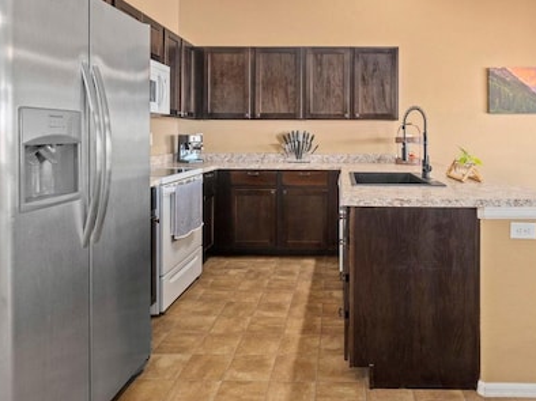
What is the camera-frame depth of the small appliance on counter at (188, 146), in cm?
496.1
